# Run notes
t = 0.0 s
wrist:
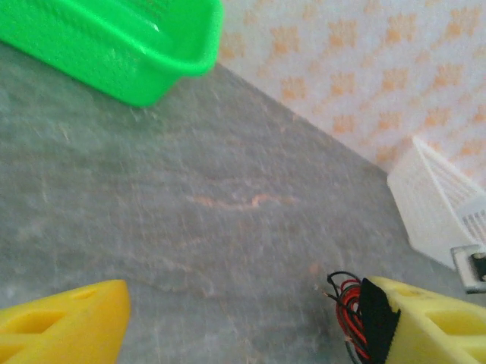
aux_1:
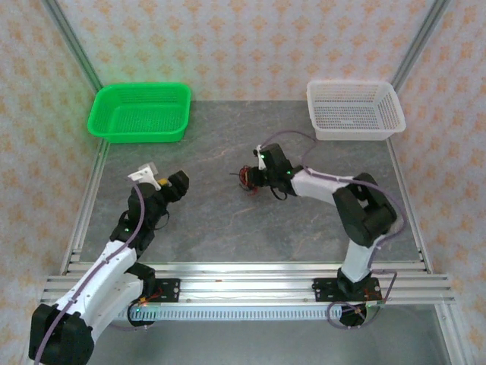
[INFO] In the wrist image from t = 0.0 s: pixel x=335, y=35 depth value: 499 millimetres
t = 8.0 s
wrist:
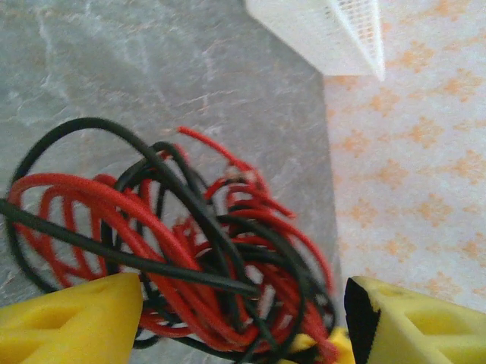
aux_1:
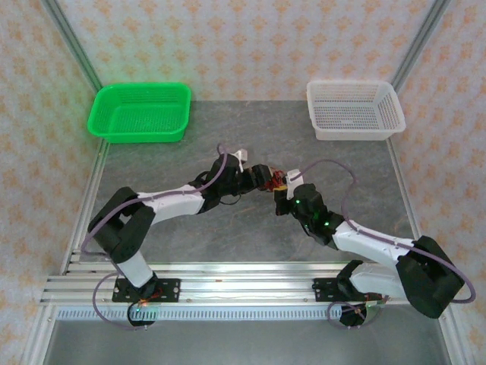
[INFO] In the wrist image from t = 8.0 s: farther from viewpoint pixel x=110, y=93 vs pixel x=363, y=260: Pixel x=363, y=260
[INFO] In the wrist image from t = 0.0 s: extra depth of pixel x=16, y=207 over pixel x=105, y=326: 142 millimetres
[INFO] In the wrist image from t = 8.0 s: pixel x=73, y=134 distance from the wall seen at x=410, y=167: 564 millimetres
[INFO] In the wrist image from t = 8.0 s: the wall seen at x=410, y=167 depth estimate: 554 millimetres
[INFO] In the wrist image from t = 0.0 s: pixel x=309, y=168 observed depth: 515 millimetres
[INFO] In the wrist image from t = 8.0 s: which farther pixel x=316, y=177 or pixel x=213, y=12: Pixel x=316, y=177
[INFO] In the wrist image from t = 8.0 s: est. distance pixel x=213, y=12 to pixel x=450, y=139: 462 millimetres
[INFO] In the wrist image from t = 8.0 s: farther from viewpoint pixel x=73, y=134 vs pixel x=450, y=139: Pixel x=450, y=139
